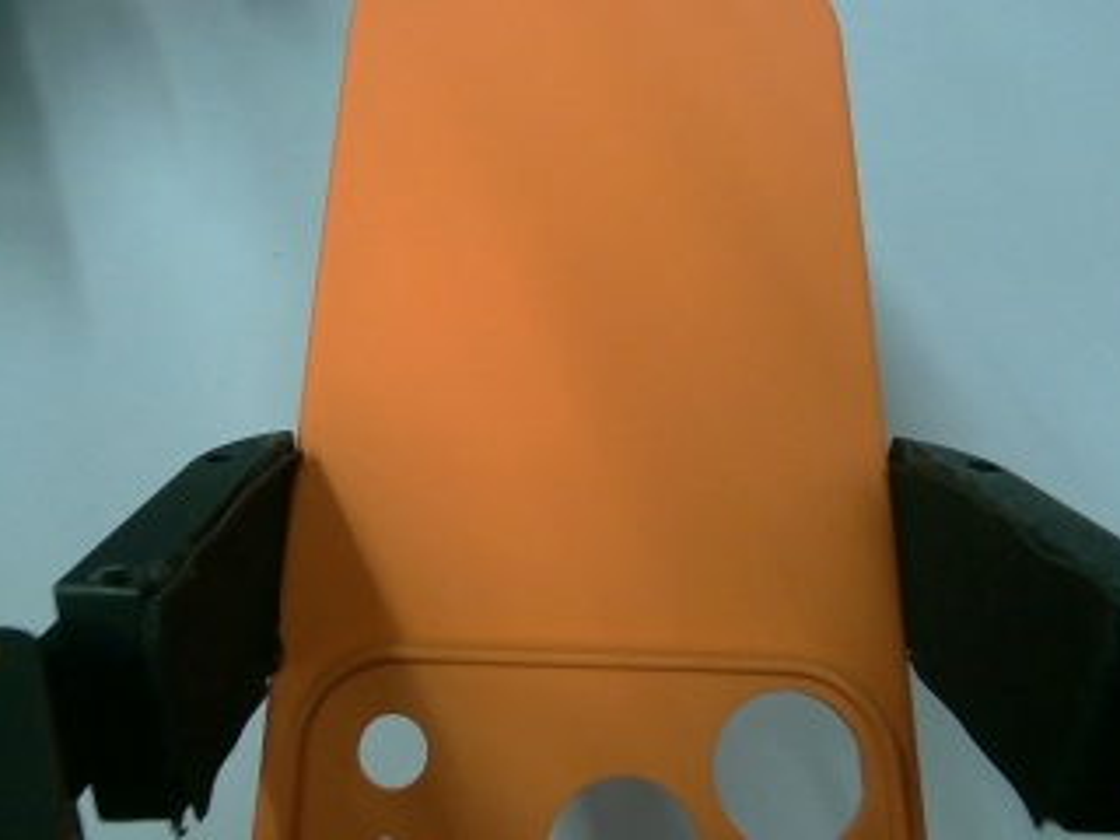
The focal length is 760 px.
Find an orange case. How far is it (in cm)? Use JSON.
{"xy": [589, 533], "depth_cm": 8.1}
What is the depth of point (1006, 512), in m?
0.07
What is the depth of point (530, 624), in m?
0.08
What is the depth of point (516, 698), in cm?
7.6
